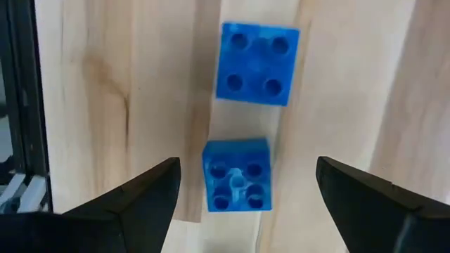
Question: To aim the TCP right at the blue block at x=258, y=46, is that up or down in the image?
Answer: Shift up, then it points at the blue block at x=258, y=46.

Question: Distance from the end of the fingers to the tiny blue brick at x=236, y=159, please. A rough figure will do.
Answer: The fingertips are 1 centimetre from the tiny blue brick at x=236, y=159.

